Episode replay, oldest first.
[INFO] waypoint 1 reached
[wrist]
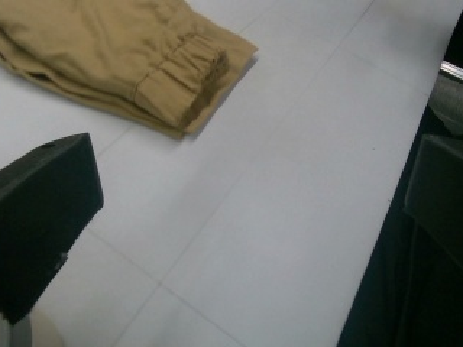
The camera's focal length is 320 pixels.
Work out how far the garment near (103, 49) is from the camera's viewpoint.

24.2 centimeters

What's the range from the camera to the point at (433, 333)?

22.4 centimeters

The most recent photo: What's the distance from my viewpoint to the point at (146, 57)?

24.4 centimeters

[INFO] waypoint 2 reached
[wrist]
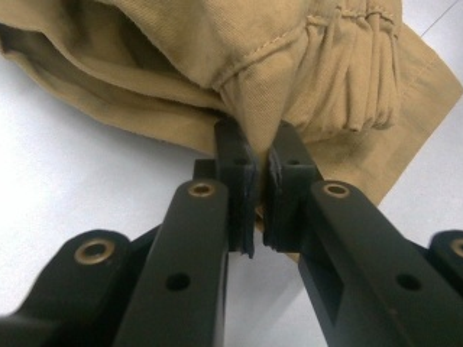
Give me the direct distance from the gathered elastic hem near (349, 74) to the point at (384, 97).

1.7 centimeters

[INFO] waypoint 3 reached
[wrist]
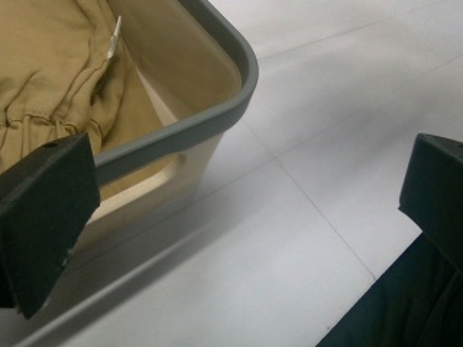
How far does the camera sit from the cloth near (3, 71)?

15.4 centimeters

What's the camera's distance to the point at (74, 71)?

17.5 centimeters

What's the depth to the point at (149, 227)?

18.4 centimeters

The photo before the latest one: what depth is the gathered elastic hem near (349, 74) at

11.0 centimeters

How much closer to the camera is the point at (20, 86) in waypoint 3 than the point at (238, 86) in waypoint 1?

13.2 centimeters

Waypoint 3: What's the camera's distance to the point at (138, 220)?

18.5 centimeters

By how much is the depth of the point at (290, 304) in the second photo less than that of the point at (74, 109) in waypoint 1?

12.3 centimeters

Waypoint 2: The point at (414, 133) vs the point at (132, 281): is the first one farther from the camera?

yes

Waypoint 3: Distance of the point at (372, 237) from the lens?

22.2 centimeters

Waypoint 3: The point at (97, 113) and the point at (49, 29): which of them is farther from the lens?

the point at (49, 29)

